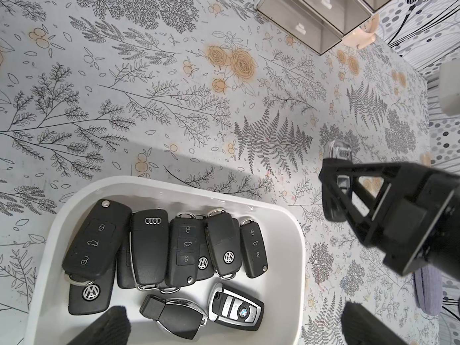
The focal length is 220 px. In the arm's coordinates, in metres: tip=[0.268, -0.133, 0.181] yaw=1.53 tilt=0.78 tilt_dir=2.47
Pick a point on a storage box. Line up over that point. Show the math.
Storage box: at (281, 297)
Going straight down, the gripper lands at: (159, 263)
Gap right in the image ≈ 0.155 m
Gap up in the image ≈ -0.054 m
Image right, in the arm's axes = (cos(yaw), sin(yaw)) = (cos(1.53), sin(1.53)) = (0.041, 0.999)
Image up, in the arm's axes = (-sin(yaw), cos(yaw)) = (-0.999, 0.041)
Move = gap right × image right + gap up × image up = 0.155 × (0.041, 0.999) + (-0.054) × (-0.999, 0.041) = (0.060, 0.153) m
Target = tip + move = (0.268, -0.133) + (0.060, 0.153) = (0.328, 0.020) m
Distance to move = √(0.060² + 0.153²) = 0.164 m
Lined up before moving (within 0.02 m)? 0.164 ≥ 0.02, so no
